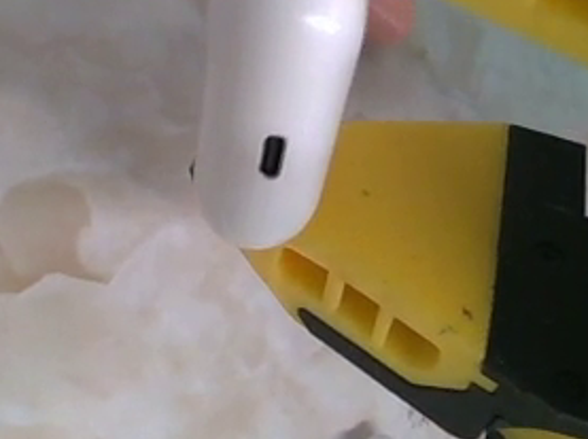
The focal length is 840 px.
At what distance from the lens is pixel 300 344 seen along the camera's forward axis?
0.26 metres

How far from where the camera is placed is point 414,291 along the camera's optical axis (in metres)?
0.15

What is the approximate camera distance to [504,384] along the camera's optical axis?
0.476 ft

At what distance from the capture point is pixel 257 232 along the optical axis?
13.3cm

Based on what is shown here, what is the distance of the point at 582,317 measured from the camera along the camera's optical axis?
0.510 feet

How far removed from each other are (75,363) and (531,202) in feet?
0.36

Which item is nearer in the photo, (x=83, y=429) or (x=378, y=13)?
(x=83, y=429)

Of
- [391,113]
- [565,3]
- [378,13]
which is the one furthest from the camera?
[391,113]

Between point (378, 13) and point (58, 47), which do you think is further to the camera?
point (378, 13)

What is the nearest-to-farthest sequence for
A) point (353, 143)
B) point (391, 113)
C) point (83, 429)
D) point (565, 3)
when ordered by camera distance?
1. point (565, 3)
2. point (353, 143)
3. point (83, 429)
4. point (391, 113)

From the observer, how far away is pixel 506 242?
16.3 cm

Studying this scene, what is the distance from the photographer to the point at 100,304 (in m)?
0.21

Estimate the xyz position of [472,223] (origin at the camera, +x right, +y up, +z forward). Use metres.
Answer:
(0.034, -0.001, 0.165)

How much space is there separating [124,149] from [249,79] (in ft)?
0.38

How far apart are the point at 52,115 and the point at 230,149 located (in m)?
0.10

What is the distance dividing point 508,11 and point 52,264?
0.13 meters

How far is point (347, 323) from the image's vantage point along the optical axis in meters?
0.16

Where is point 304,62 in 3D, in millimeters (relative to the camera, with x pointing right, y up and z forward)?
(1, 21, 110)

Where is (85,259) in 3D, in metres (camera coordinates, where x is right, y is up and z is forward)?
(-0.052, -0.010, 0.205)

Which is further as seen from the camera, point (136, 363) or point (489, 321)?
point (136, 363)

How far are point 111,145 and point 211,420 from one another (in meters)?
0.08

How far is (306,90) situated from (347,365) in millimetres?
176

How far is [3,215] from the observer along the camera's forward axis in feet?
0.62
